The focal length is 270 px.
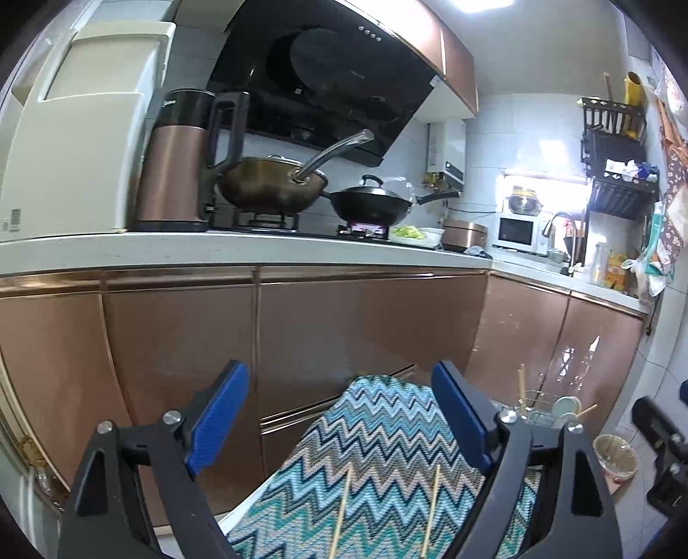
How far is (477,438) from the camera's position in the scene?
7.0cm

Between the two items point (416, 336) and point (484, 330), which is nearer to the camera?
point (416, 336)

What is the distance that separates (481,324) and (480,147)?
1361 mm

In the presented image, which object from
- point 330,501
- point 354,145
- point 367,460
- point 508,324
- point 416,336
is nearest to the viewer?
point 330,501

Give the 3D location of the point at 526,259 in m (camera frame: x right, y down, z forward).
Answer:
(1.241, -0.202, 1.440)

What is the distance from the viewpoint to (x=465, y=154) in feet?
5.571

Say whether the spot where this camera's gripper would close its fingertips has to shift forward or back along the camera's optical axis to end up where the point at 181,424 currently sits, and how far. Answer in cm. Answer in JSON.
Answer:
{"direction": "back", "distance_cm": 6.0}

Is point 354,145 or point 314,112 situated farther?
point 314,112

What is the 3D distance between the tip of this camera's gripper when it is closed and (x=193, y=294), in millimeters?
321

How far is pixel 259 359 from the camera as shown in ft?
1.518

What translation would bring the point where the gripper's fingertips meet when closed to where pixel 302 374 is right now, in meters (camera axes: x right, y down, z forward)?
(-0.080, 0.146, 0.410)

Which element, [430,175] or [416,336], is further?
[430,175]

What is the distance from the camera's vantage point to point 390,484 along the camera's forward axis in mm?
329

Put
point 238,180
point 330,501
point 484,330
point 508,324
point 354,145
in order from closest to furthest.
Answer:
point 330,501
point 354,145
point 238,180
point 508,324
point 484,330

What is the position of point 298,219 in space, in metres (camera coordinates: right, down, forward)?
(-0.133, -0.221, 0.800)

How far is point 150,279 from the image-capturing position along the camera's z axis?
1.006ft

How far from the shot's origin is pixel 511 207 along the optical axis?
1480 mm

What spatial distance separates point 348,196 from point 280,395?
0.682 meters

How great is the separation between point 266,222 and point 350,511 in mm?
697

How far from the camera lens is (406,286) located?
0.707 m

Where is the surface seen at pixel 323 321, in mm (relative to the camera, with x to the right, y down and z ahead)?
(-36, 67, 543)

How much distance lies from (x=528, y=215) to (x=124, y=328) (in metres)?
2.009

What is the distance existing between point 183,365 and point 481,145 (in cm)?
218.6

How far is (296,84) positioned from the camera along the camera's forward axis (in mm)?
656

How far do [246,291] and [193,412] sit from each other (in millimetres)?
356

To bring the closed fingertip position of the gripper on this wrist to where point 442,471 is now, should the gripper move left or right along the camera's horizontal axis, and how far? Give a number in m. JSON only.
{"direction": "right", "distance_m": 0.177}

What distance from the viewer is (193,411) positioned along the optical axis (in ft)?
0.257
